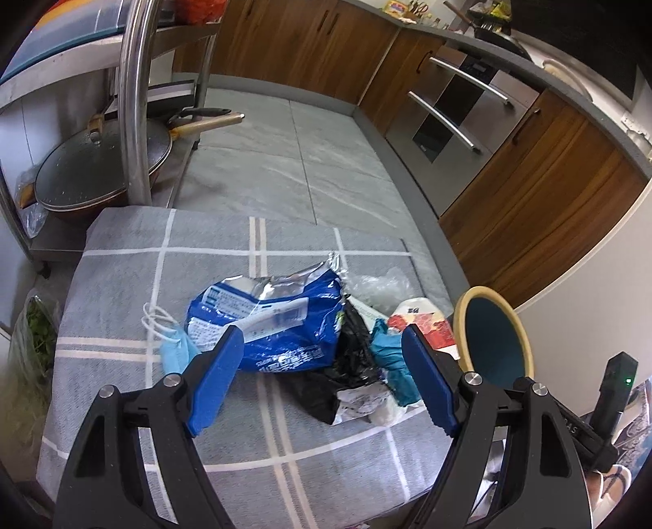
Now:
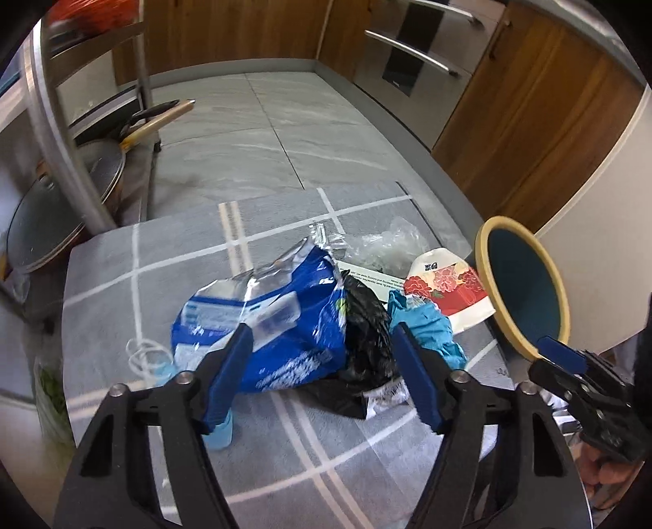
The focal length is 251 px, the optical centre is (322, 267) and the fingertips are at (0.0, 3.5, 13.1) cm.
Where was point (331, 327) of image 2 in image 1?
[329, 330]
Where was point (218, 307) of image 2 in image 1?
[237, 297]
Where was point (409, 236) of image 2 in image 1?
[401, 283]
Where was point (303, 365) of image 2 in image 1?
[299, 356]
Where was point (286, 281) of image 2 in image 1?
[298, 292]
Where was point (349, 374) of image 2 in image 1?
[333, 373]
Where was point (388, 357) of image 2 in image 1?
[366, 365]
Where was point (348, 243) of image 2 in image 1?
[350, 278]
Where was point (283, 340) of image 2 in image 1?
[286, 334]
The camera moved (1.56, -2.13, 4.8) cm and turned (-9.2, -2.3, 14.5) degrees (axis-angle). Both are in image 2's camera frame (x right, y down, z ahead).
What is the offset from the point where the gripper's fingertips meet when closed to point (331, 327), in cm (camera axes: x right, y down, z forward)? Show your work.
In image 1: (329, 330)
Lens distortion: small
Without the rotation = (329, 330) rotated by (9.2, 2.3, -14.5) degrees = (349, 284)
Shift in y = 284 - 327 = -43 px
Pixels from centre = 284 - 267 = 17 px
Depth = (focal length × move down - pixels from centre × move ahead) / shift = (251 × (-2.13) - 17 × 4.8) / (-43) = (-534.63 - 81.6) / (-43) = -616.23 / (-43) = 14.3 cm
Right of the camera = (x - centre x) × depth / focal length = (331 - 322) × 14.3 / 251 = 0.5 cm
Down from the camera = (y - centre y) × depth / focal length = (327 - 267) × 14.3 / 251 = 3.4 cm
Offset = (right, down, depth) - fingertips = (0.5, 3.4, 14.3) - (0.0, 3.5, 13.1) = (0.5, -0.1, 1.2) cm
Is that point where the fingertips would close? maybe
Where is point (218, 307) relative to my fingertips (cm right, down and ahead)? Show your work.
In image 1: (237, 297)
Lens distortion: too large to triangulate
Depth by eye ≈ 18.4 cm
Right of the camera ≈ -8.2 cm
Down from the camera ≈ 3.2 cm
Offset = (right, down, depth) - fingertips = (-8.2, 3.2, 18.4) - (0.0, 3.5, 13.1) = (-8.2, -0.3, 5.3) cm
Is that point where the fingertips would close? no
